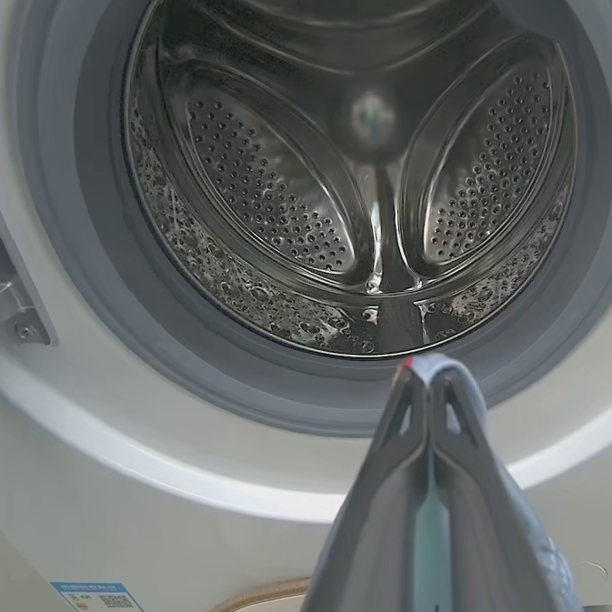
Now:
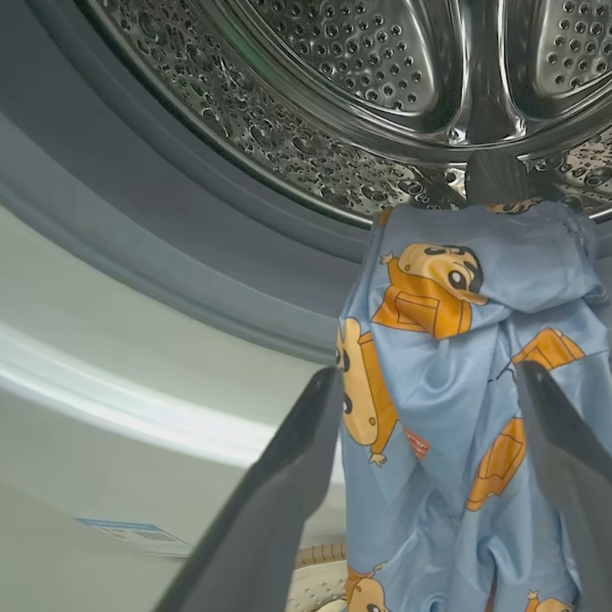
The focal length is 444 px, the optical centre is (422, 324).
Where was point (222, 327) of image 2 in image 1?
[219, 404]
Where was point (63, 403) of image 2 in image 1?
[108, 455]
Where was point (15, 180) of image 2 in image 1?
[132, 326]
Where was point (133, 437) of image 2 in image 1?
[147, 480]
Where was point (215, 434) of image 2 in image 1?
[200, 479]
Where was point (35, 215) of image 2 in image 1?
[137, 342]
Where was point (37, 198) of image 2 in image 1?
[140, 334]
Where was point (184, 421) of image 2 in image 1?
[181, 470]
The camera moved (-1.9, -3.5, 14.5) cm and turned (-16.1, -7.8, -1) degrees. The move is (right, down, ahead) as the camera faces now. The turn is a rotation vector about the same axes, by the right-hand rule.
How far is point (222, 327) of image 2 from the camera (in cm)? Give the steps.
Same point in image 1: (219, 404)
Lens distortion: small
Without the rotation = (219, 404) rotated by (16.1, 7.8, 1) degrees = (290, 274)
Parallax in x = 290 - 222 = 68 px
Pixels from centre = 290 - 422 = -132 px
Depth = (focal length * move right - pixels from centre * move ahead) / parallax = (444 * (-1.9) - (-132) * 14.5) / 68 = (-843.6 - (-1914)) / 68 = 1070.4 / 68 = 15.7 cm
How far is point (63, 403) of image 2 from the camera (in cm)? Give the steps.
Same point in image 1: (108, 455)
Lens distortion: too large to triangulate
Depth: about 17.2 cm
